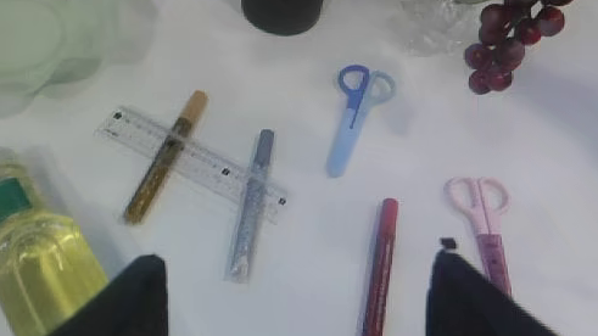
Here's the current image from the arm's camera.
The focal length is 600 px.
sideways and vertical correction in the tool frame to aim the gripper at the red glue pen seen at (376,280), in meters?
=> Go 0.060 m to the right and 0.181 m down.
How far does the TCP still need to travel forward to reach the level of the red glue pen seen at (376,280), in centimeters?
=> 26.8 cm more.
